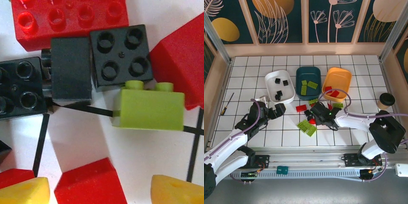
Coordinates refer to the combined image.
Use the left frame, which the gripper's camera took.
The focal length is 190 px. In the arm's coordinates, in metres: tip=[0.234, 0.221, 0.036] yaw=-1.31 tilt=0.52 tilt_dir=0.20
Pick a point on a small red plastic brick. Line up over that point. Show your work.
Small red plastic brick: pixel (85, 200)
Where the gripper would land: (99, 186)
Offset right in the picture ~ -0.006 m
Offset up in the picture ~ -0.006 m
Picture right, in the arm's axes = (cos(yaw), sin(yaw)) = (cos(-1.31), sin(-1.31)) = (0.258, -0.966)
Picture up, in the arm's axes = (-sin(yaw), cos(yaw)) = (0.966, 0.258)
Move = offset right * picture right + offset up * picture up = -0.006 * (0.258, -0.966) + (-0.006) * (0.966, 0.258) = (-0.007, 0.004) m
New position = tip + move = (0.234, 0.221) + (-0.007, 0.004) = (0.227, 0.225) m
Length of the move = sqrt((-0.007)**2 + 0.004**2) = 0.008 m
Already lined up (within 0.02 m)? 0.008 < 0.02, so yes
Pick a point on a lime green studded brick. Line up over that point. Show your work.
Lime green studded brick: pixel (147, 107)
Where the gripper would land: (99, 186)
Offset right in the picture ~ 0.025 m
Offset up in the picture ~ 0.038 m
Picture right, in the arm's axes = (cos(yaw), sin(yaw)) = (cos(-1.31), sin(-1.31)) = (0.258, -0.966)
Picture up, in the arm's axes = (-sin(yaw), cos(yaw)) = (0.966, 0.258)
Move = offset right * picture right + offset up * picture up = 0.025 * (0.258, -0.966) + 0.038 * (0.966, 0.258) = (0.043, -0.014) m
New position = tip + move = (0.234, 0.221) + (0.043, -0.014) = (0.277, 0.207) m
Length of the move = sqrt(0.043**2 + (-0.014)**2) = 0.045 m
Already lined up (within 0.02 m)? 0.045 >= 0.02, so no
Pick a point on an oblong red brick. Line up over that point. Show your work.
Oblong red brick: pixel (71, 19)
Where the gripper would land: (99, 186)
Offset right in the picture ~ -0.012 m
Offset up in the picture ~ 0.089 m
Picture right, in the arm's axes = (cos(yaw), sin(yaw)) = (cos(-1.31), sin(-1.31)) = (0.258, -0.966)
Picture up, in the arm's axes = (-sin(yaw), cos(yaw)) = (0.966, 0.258)
Move = offset right * picture right + offset up * picture up = -0.012 * (0.258, -0.966) + 0.089 * (0.966, 0.258) = (0.083, 0.035) m
New position = tip + move = (0.234, 0.221) + (0.083, 0.035) = (0.317, 0.256) m
Length of the move = sqrt(0.083**2 + 0.035**2) = 0.090 m
Already lined up (within 0.02 m)? 0.090 >= 0.02, so no
